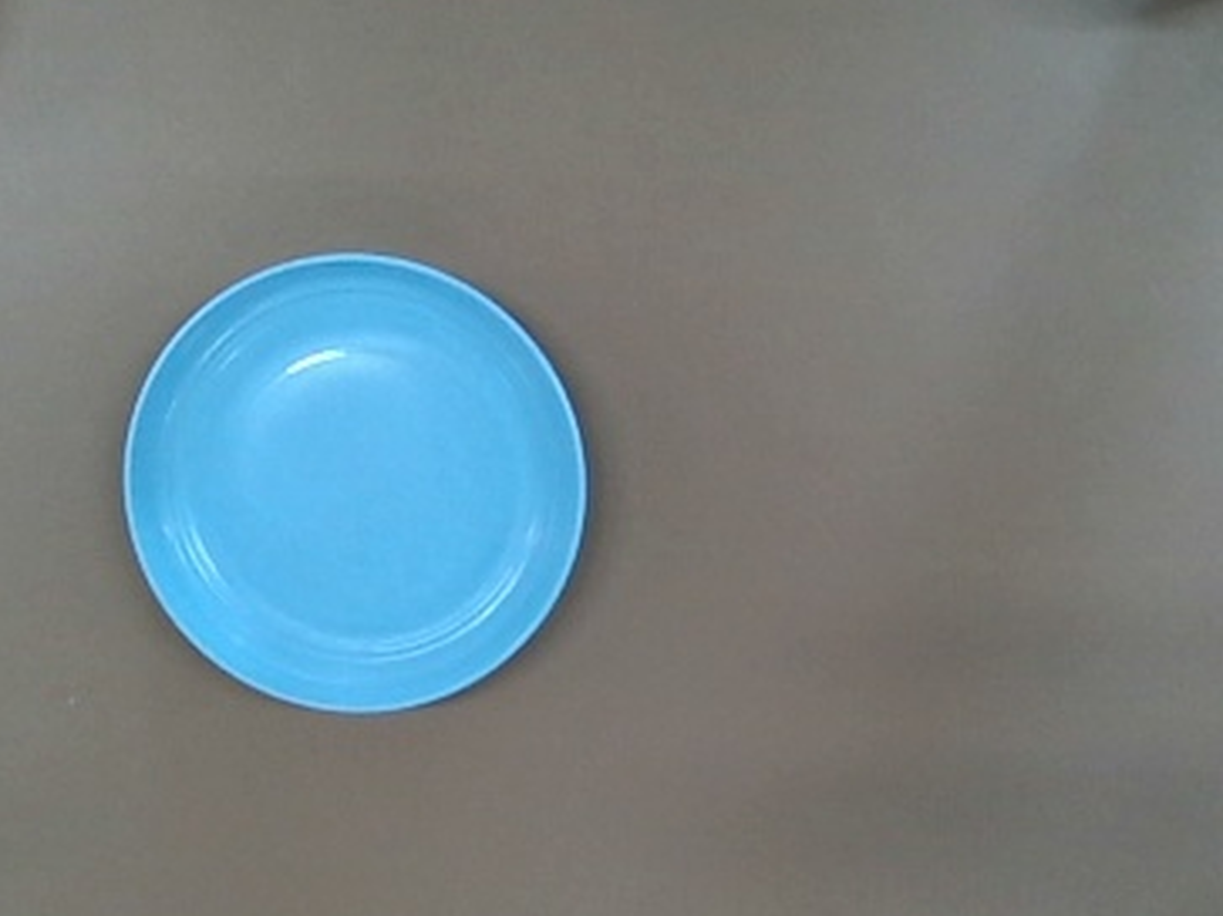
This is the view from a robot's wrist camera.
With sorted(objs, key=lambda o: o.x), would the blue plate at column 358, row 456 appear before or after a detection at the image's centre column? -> before
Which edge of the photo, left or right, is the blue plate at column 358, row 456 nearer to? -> left
